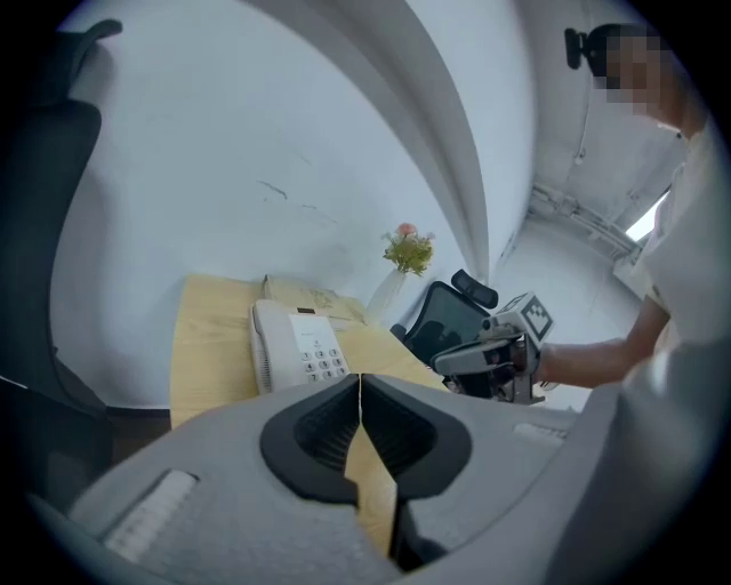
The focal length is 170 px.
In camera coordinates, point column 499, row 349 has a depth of 7 in.
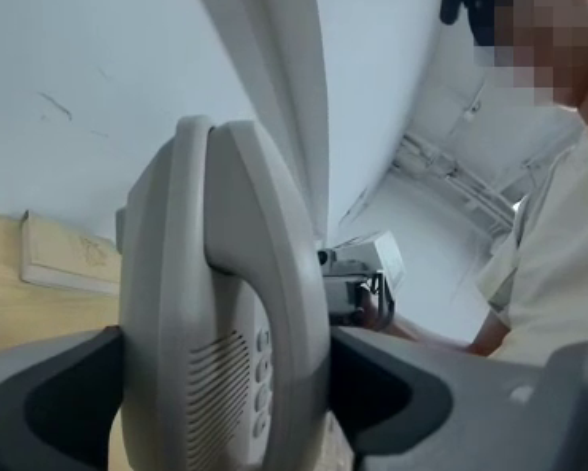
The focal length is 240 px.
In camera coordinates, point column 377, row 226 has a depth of 134 in.
